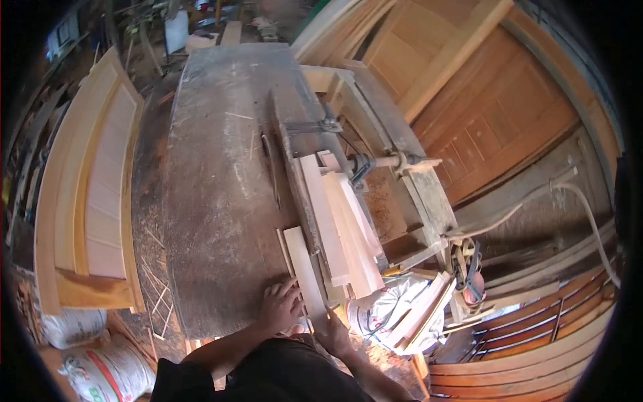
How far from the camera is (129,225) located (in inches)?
43.11

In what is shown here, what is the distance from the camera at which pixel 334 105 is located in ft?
4.645

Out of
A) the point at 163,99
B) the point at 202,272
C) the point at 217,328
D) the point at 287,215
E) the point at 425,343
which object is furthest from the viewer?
the point at 163,99

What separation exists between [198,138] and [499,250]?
2.388 metres

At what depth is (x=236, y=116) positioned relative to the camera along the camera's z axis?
2.387 feet

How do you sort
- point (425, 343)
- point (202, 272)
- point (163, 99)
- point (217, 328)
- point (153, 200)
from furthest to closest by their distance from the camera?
point (163, 99) → point (153, 200) → point (425, 343) → point (202, 272) → point (217, 328)

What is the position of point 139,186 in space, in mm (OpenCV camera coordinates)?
(-1568, -155, 1309)

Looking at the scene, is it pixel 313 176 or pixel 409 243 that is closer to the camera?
pixel 313 176

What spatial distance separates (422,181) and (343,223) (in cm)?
76.0

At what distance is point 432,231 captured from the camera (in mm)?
858

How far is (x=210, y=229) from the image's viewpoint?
543mm

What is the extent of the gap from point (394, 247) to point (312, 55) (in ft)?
6.889

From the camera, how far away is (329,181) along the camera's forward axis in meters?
0.651

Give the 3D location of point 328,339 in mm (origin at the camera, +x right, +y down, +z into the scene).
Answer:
(32, 344, 444)

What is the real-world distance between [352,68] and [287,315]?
180.6 centimetres

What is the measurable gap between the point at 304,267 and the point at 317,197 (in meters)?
0.209

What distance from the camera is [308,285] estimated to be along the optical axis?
554 mm

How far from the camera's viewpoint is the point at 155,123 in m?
1.556

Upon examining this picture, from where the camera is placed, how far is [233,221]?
57.5cm

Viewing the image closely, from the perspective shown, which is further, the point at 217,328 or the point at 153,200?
the point at 153,200

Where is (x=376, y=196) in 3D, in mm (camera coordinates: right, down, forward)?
(561, -77, 1870)

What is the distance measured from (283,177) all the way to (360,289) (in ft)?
1.427

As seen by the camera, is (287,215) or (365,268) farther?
(287,215)
